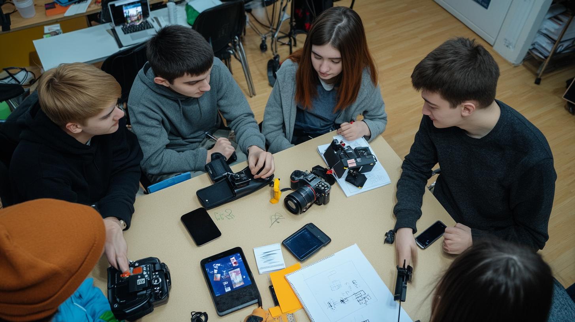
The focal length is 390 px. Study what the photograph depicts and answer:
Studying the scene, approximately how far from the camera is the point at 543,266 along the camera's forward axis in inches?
32.9

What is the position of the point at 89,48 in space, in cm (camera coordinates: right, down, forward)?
(-134, -76, 261)

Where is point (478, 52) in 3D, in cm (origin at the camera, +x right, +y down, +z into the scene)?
(67, -38, 135)

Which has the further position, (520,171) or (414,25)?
(414,25)

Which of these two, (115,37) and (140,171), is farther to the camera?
(115,37)

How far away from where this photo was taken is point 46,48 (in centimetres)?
260

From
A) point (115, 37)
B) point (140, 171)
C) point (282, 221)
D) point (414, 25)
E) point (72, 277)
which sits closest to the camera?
point (72, 277)

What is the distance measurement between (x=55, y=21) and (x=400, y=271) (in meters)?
2.96

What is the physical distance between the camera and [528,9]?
3.11 metres

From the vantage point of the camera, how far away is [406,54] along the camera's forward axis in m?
3.57

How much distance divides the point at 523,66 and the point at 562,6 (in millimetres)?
522

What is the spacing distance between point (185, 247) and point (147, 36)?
6.18 feet

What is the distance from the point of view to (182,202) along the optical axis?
1.53m

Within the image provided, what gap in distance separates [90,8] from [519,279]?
3.16 meters

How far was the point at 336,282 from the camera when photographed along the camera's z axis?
128 centimetres

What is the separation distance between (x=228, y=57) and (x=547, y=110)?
98.7 inches

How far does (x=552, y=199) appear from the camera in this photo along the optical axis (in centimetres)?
132

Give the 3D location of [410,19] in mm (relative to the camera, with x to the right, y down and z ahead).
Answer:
(1268, -1463, 3971)

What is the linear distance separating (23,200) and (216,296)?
2.68ft

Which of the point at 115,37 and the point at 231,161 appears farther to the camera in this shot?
the point at 115,37

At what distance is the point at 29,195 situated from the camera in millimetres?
1350

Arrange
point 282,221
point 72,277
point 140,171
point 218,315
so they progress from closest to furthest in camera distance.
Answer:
point 72,277, point 218,315, point 282,221, point 140,171

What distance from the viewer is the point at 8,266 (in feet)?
2.49
